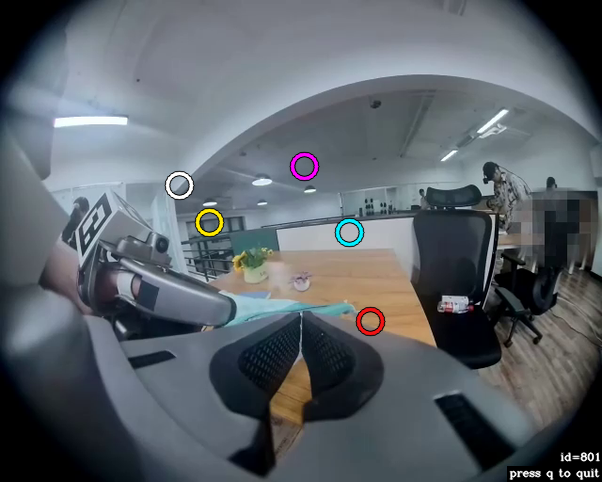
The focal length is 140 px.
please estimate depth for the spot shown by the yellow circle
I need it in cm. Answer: about 492 centimetres
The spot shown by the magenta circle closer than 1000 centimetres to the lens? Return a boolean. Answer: true
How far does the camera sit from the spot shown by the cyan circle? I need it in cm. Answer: about 101 centimetres
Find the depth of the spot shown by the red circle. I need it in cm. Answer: about 32 centimetres
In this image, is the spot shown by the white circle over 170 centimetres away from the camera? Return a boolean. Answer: true
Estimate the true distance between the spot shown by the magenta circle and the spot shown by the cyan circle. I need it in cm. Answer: about 443 centimetres
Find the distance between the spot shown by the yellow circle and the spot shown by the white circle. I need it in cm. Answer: about 292 centimetres
